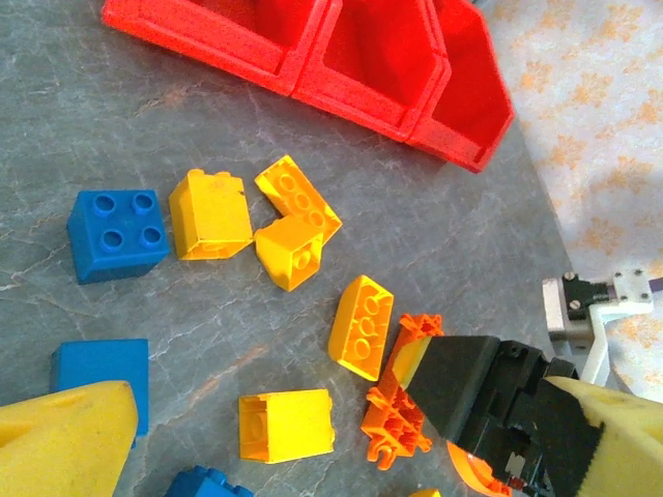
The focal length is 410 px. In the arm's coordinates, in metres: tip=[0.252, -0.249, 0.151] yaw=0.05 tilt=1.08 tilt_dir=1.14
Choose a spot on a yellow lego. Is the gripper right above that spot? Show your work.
Yellow lego: at (284, 425)
Spot straight below the gripper: (142, 422)
Error right in the picture ≈ 0.059 m
Error up in the picture ≈ 0.000 m
Picture right, in the arm's axes = (cos(yaw), sin(yaw)) = (cos(0.05), sin(0.05)) = (0.999, 0.050)
Picture up, in the arm's axes = (-sin(yaw), cos(yaw)) = (-0.050, 0.999)
Move = error right × picture right + error up × picture up = 0.059 × (0.999, 0.050) + 0.000 × (-0.050, 0.999) = (0.059, 0.003) m
Goal = tip + move = (0.252, -0.249) + (0.059, 0.003) = (0.311, -0.246) m
Distance to move = √(0.059² + 0.003²) = 0.059 m
Lined up (within 0.02 m)? 0.059 ≥ 0.02, so no
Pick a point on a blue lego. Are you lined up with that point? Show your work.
Blue lego: at (118, 238)
Spot straight below the gripper: (142, 422)
Error right in the picture ≈ -0.035 m
Error up in the picture ≈ 0.070 m
Picture right, in the arm's axes = (cos(yaw), sin(yaw)) = (cos(0.05), sin(0.05)) = (0.999, 0.050)
Picture up, in the arm's axes = (-sin(yaw), cos(yaw)) = (-0.050, 0.999)
Move = error right × picture right + error up × picture up = -0.035 × (0.999, 0.050) + 0.070 × (-0.050, 0.999) = (-0.038, 0.068) m
Goal = tip + move = (0.252, -0.249) + (-0.038, 0.068) = (0.214, -0.181) m
Distance to move = √((-0.038)² + 0.068²) = 0.078 m
Lined up (within 0.02 m)? 0.078 ≥ 0.02, so no
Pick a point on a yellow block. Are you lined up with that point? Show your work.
Yellow block: at (282, 181)
Spot straight below the gripper: (142, 422)
Error right in the picture ≈ 0.063 m
Error up in the picture ≈ 0.157 m
Picture right, in the arm's axes = (cos(yaw), sin(yaw)) = (cos(0.05), sin(0.05)) = (0.999, 0.050)
Picture up, in the arm's axes = (-sin(yaw), cos(yaw)) = (-0.050, 0.999)
Move = error right × picture right + error up × picture up = 0.063 × (0.999, 0.050) + 0.157 × (-0.050, 0.999) = (0.055, 0.160) m
Goal = tip + move = (0.252, -0.249) + (0.055, 0.160) = (0.307, -0.089) m
Distance to move = √(0.055² + 0.160²) = 0.169 m
Lined up (within 0.02 m)? 0.169 ≥ 0.02, so no
